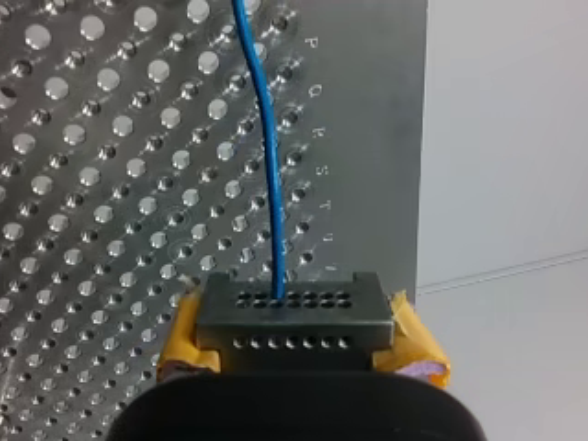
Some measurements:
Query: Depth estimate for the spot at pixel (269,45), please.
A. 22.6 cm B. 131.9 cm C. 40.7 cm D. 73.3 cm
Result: A.
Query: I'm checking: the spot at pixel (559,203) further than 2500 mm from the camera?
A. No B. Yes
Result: A.
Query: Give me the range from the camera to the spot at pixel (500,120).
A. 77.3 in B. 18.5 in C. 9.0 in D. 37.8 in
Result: D.
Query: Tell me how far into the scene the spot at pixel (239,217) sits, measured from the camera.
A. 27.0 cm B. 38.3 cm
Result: A.
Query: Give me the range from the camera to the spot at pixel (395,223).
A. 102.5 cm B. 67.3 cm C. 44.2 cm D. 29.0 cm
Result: D.
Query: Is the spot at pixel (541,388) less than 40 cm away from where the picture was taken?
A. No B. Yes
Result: A.
